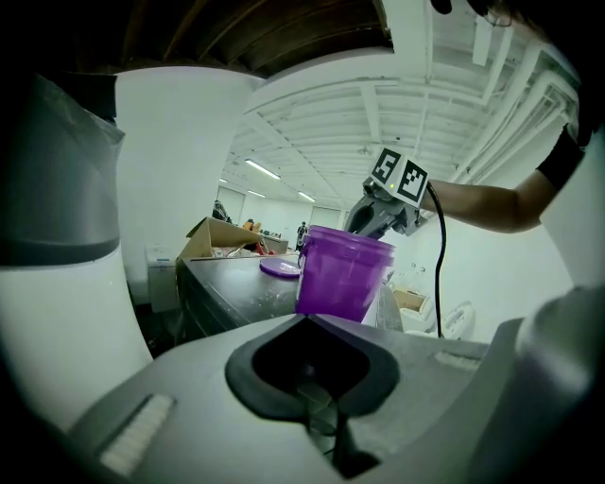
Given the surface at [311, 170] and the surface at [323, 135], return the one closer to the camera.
Comparing the surface at [311, 170] and the surface at [323, 135], the smaller distance from the camera belongs to the surface at [323, 135].
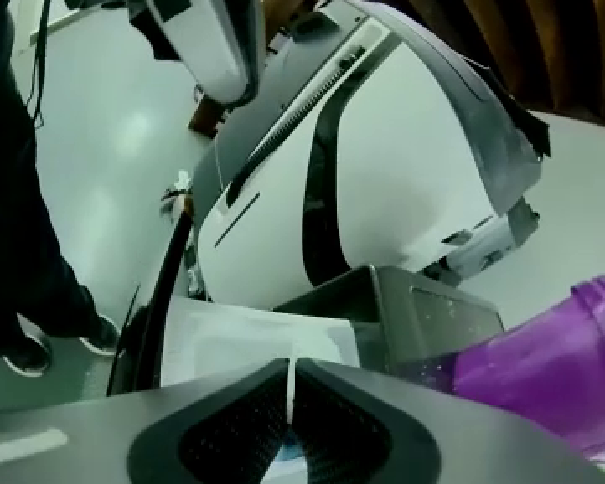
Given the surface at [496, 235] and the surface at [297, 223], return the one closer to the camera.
Comparing the surface at [496, 235] and the surface at [297, 223], the smaller distance from the camera belongs to the surface at [297, 223].
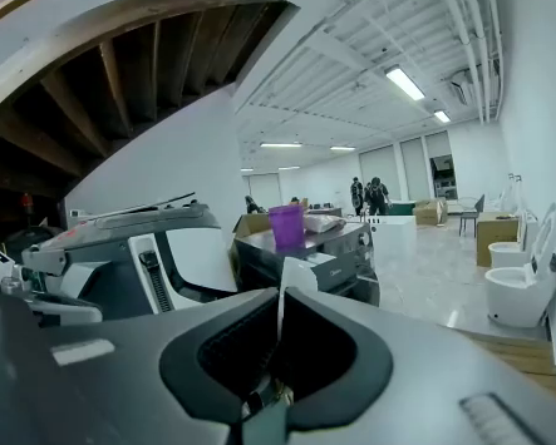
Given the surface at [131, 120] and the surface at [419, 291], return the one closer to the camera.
Comparing the surface at [131, 120] and the surface at [419, 291], the smaller distance from the camera belongs to the surface at [131, 120].
